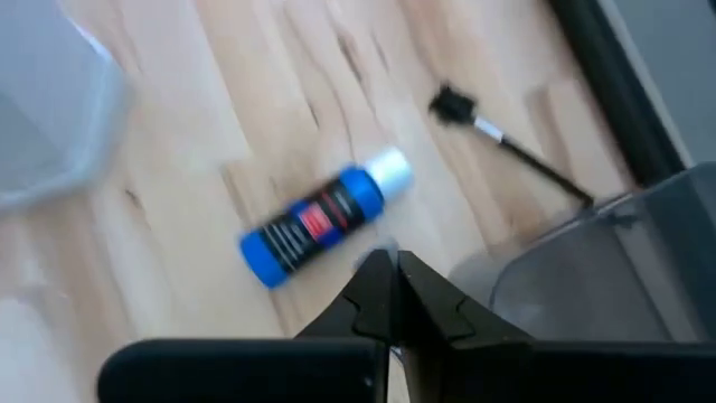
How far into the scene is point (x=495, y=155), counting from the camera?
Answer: Its depth is about 235 millimeters.
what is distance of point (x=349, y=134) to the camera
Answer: 228 millimeters from the camera.
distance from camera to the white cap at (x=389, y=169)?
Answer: Estimated at 199 millimeters.
